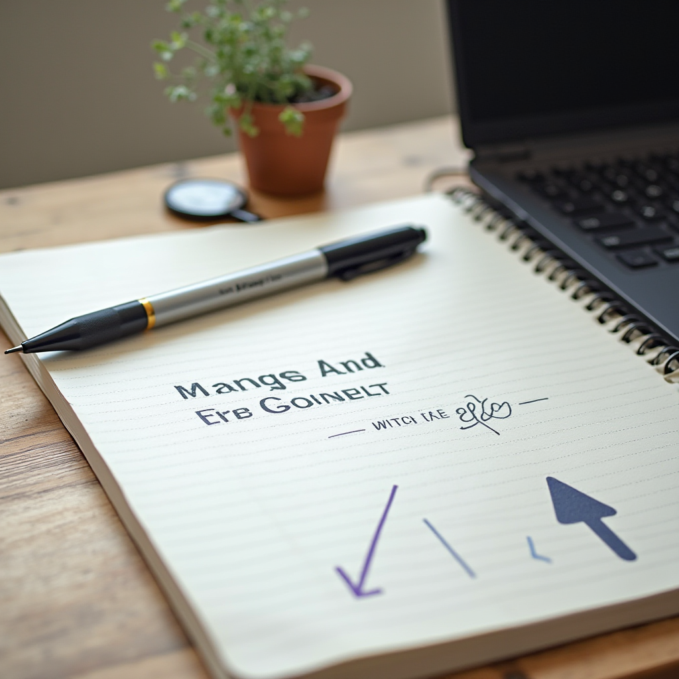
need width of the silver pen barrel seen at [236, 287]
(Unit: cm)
1.0 centimetres
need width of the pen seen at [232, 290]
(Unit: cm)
1.0 centimetres
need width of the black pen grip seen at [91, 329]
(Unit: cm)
1.0 centimetres
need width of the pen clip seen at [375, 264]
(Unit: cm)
0.4 centimetres
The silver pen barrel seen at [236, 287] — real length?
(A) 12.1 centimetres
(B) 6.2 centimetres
(B)
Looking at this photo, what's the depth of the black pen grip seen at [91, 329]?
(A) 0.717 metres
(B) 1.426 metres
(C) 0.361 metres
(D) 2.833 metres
(C)
